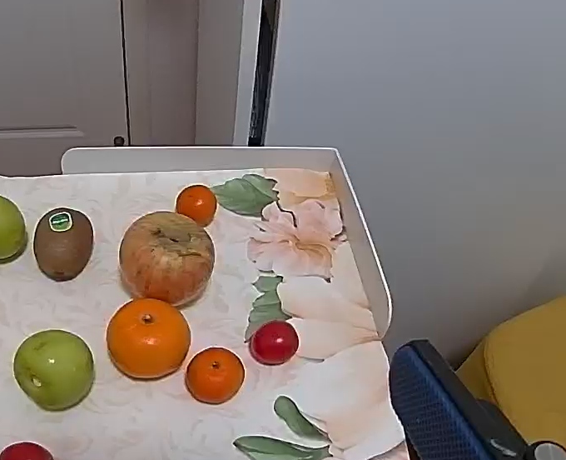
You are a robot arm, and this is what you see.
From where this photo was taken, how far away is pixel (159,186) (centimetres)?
47.6
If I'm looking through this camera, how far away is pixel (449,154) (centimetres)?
64.7
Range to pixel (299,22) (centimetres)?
47.9
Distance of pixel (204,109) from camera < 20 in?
no
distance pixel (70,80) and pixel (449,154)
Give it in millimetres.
1067
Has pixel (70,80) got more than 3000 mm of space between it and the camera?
no
